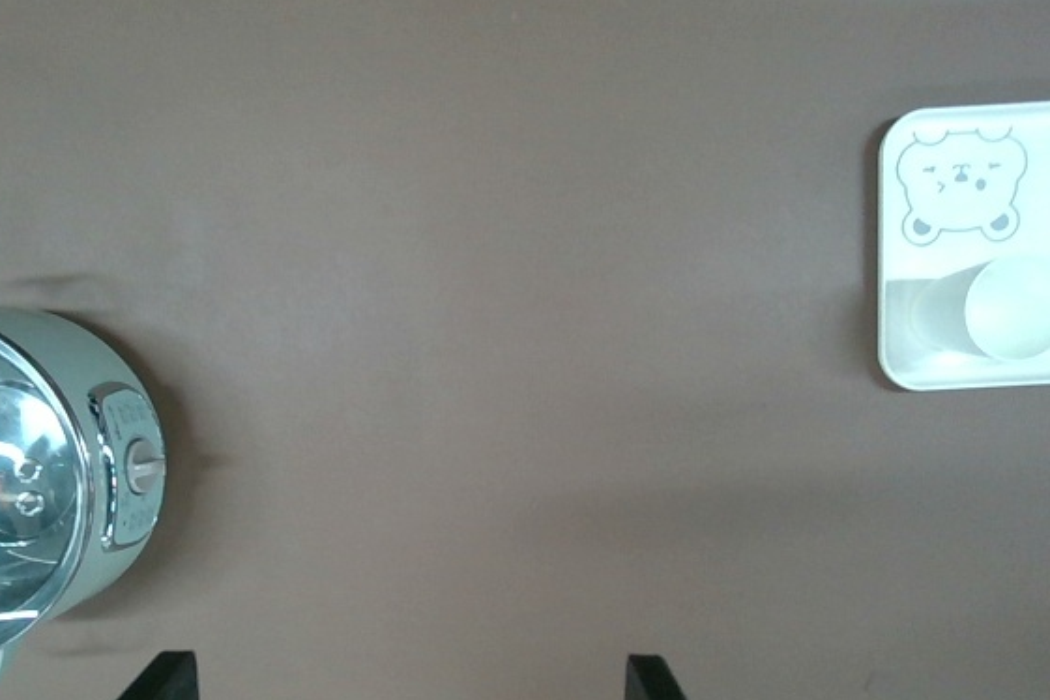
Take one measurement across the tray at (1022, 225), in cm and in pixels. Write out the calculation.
Actual span: about 22.2 cm
Edges: (962, 107), (962, 388)
Span in the image = 388 - 107 = 281 px
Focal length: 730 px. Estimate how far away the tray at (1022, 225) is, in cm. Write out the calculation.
Distance from the camera = focal length * actual span / span in the image = 730 * 22.2 / 281 = 57.7 cm
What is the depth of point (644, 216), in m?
0.58
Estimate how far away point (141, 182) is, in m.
0.59
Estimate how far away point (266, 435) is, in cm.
60.8
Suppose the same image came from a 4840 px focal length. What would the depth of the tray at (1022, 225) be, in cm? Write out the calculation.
Distance from the camera = focal length * actual span / span in the image = 4840 * 22.2 / 281 = 382.4 cm
